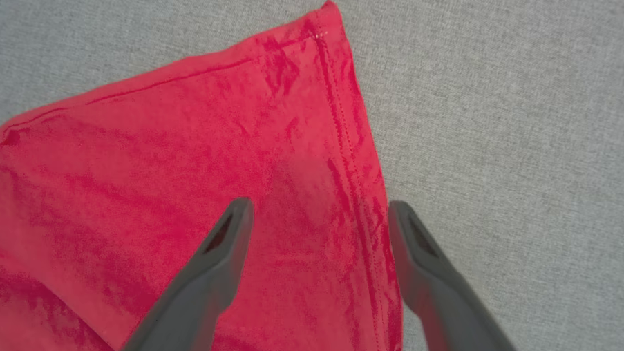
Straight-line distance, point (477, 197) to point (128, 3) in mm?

approximately 220 mm

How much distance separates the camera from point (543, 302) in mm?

approximately 186 mm

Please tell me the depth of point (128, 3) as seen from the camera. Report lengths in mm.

approximately 184 mm

